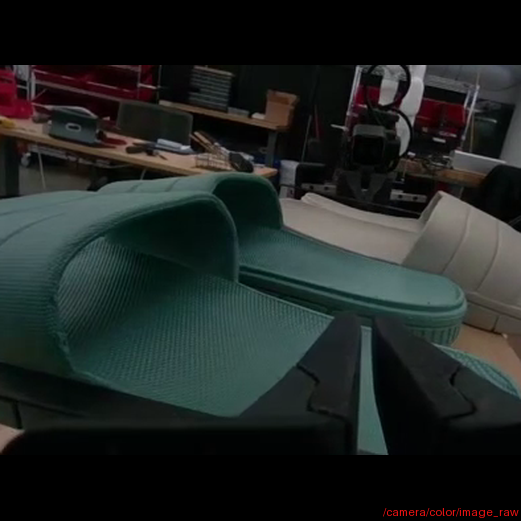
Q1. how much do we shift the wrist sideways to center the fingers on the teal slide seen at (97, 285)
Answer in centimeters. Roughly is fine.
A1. 10 cm to the left.

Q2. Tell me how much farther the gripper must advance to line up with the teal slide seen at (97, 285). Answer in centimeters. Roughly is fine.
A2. Around 6 cm.

